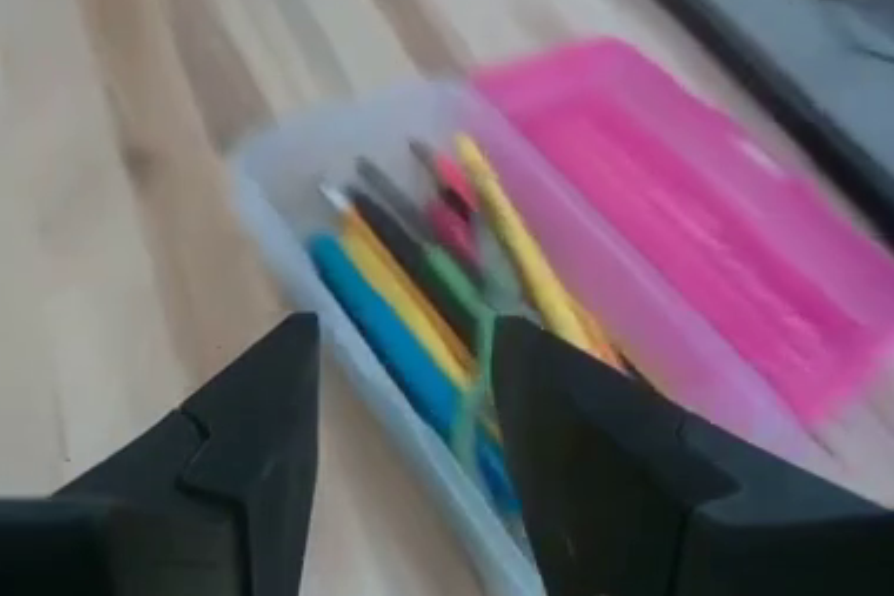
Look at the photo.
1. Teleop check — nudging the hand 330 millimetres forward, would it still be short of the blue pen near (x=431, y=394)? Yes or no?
No.
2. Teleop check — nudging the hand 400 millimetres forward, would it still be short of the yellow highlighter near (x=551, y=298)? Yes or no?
No.
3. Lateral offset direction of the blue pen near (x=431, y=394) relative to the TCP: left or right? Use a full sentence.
To grasp the blue pen near (x=431, y=394), the jaws have to slide right.
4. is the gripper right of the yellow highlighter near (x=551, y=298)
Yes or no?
No.
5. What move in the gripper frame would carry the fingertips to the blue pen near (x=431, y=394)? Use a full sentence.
In the end effector's own frame, reaching the blue pen near (x=431, y=394) takes a move of 25 millimetres to the right, 107 millimetres down and 146 millimetres forward.
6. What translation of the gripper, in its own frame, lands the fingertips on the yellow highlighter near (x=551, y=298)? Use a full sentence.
Measured from the fingertips in the gripper frame, the yellow highlighter near (x=551, y=298) lies 79 millimetres to the right, 89 millimetres down and 191 millimetres forward.
